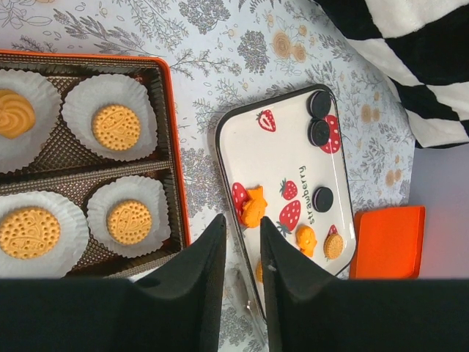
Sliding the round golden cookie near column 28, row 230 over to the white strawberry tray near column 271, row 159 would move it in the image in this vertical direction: up.
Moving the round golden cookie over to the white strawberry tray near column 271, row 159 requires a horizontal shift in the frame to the right.
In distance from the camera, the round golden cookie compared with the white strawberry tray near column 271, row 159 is closer.
